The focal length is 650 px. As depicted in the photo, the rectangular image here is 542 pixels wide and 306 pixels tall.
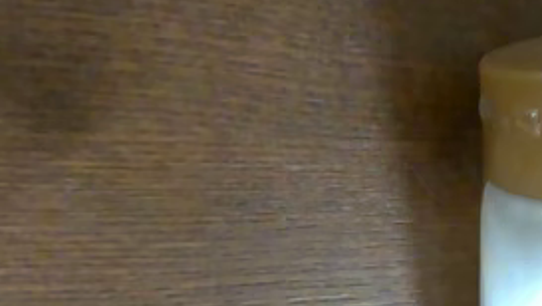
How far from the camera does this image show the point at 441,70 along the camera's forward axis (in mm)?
151

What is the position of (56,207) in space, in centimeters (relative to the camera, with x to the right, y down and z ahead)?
(-4.3, 1.1, 13.6)

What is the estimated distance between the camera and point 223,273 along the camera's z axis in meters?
0.14

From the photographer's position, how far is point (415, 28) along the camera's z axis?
14.8cm

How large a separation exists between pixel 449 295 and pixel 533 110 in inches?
2.25

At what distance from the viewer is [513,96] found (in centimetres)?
12.7

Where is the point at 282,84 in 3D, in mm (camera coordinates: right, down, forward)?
(3, -15, 143)

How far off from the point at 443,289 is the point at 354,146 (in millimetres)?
45

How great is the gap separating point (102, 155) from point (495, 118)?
3.23 inches

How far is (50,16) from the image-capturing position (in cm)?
13.2

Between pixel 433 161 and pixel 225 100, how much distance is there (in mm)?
52

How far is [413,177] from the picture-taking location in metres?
0.15

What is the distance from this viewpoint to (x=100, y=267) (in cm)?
13.9

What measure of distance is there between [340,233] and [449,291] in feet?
0.11

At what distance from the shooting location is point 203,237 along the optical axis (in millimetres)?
143

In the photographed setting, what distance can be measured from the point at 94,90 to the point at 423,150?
0.07 meters

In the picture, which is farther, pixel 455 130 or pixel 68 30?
pixel 455 130

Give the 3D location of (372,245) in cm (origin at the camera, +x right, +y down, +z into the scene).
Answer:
(2.4, 2.2, 15.2)

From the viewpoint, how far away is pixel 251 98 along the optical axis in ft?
0.47
